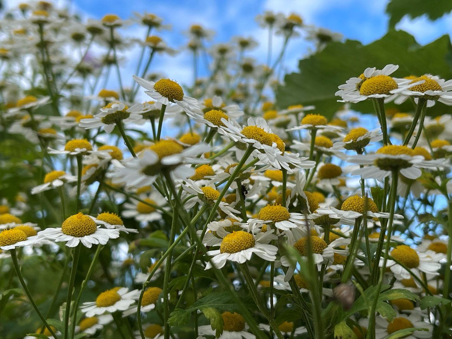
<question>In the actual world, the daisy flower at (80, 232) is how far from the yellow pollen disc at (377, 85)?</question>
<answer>Looks like 8.0 centimeters.</answer>
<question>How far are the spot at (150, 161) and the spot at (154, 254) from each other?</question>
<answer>Straight line: 6.8 centimeters.</answer>
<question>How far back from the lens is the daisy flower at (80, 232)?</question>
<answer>The camera is 15.7 centimeters from the daisy flower at (80, 232).</answer>
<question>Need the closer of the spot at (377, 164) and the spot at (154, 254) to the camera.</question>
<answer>That's the spot at (377, 164).</answer>
